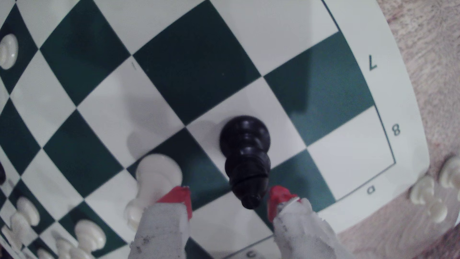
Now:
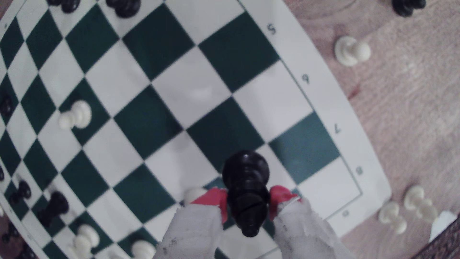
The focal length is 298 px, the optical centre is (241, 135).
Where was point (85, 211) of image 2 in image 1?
[20, 179]
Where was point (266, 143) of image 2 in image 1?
[262, 76]
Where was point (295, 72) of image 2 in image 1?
out of view
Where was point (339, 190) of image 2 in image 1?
[367, 156]
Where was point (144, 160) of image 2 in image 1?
[76, 105]
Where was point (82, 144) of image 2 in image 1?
[9, 91]
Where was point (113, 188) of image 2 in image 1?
[44, 147]
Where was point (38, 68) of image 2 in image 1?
out of view
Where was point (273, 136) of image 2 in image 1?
[274, 65]
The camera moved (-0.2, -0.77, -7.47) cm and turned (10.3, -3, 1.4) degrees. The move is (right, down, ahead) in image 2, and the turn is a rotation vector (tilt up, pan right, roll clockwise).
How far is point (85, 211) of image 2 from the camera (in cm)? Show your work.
In image 1: (20, 179)
Lens distortion: too large to triangulate
Estimated depth ≈ 20.6 cm
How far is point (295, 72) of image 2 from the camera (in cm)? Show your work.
In image 1: out of view, so can't triangulate
Estimated depth ≈ 17.8 cm
